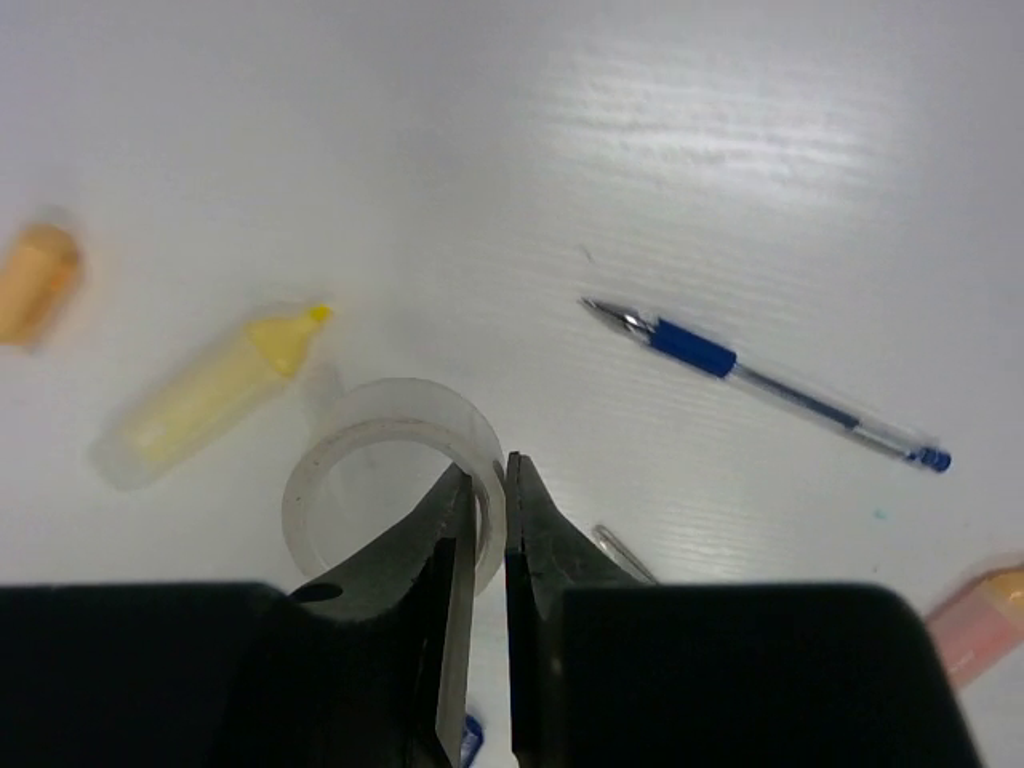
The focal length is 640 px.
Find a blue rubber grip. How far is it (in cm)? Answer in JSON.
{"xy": [669, 340], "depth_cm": 21.2}
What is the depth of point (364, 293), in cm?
21.8
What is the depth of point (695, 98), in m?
0.20
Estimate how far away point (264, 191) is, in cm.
21.1
